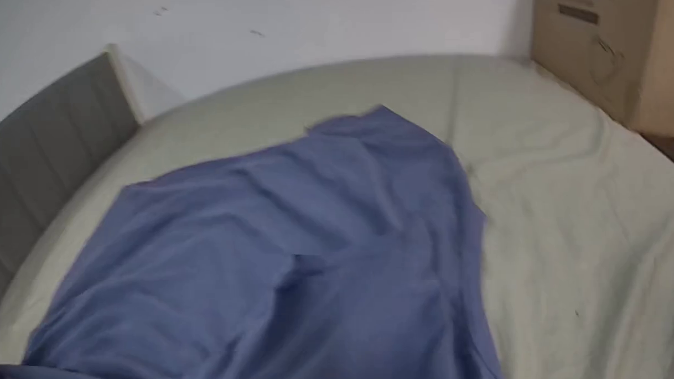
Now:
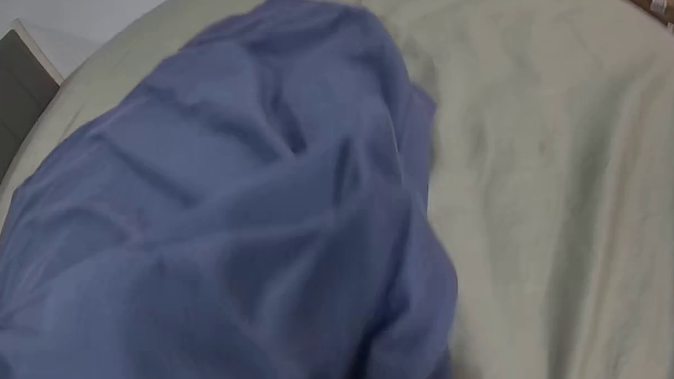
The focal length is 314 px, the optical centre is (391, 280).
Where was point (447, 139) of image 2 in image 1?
[512, 304]
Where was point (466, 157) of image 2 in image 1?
[524, 320]
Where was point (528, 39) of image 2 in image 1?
[574, 208]
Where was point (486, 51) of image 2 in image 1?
[542, 223]
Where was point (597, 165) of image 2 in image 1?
[611, 325]
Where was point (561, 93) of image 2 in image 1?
[594, 264]
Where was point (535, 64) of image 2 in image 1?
[577, 236]
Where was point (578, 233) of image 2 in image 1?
[591, 376]
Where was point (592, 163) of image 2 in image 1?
[608, 324]
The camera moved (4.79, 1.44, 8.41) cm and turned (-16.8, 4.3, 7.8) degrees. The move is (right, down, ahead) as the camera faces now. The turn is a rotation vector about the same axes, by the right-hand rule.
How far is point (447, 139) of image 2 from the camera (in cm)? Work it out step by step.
Same point in image 1: (512, 304)
Lens distortion: too large to triangulate
Depth ≈ 16.9 cm
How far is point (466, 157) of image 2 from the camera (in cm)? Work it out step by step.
Same point in image 1: (524, 320)
Lens distortion: too large to triangulate
Depth ≈ 16.2 cm
